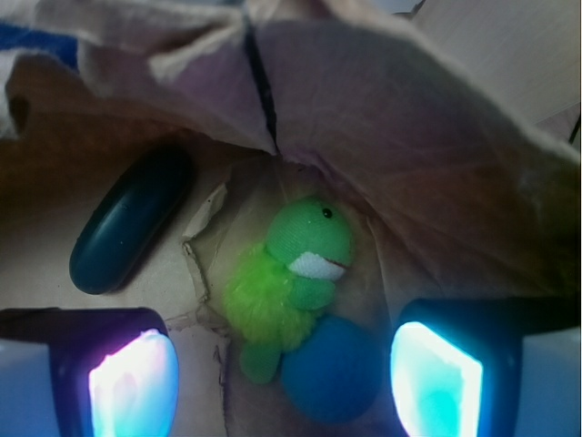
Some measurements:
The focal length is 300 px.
- How far from the camera would you say the dark green capsule near (x=129, y=219) is? [mm]
- Approximately 121 millimetres.
- How far back from the lens is the green animal near (x=289, y=282)? [mm]
- Approximately 107 millimetres.
- the spot at (x=295, y=303) vs the spot at (x=210, y=419), which is further away
- The spot at (x=210, y=419).
- Of the blue ball near (x=335, y=369) and the spot at (x=39, y=249), which is a longer way from the camera?
- The spot at (x=39, y=249).
- How far is the spot at (x=305, y=342) from me, looking through this camera? [mm]
- Approximately 113 millimetres.
- Please report the distance between the lens and the spot at (x=345, y=382). [mm]
- Approximately 109 millimetres.
